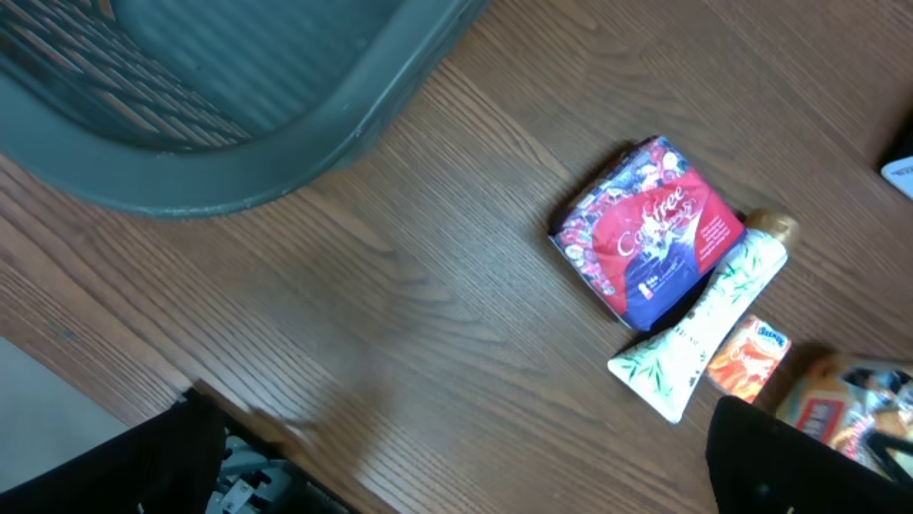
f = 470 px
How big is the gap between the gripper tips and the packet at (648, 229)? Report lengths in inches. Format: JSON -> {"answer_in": 13.0}
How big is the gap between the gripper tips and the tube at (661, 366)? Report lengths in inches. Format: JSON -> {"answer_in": 14.2}
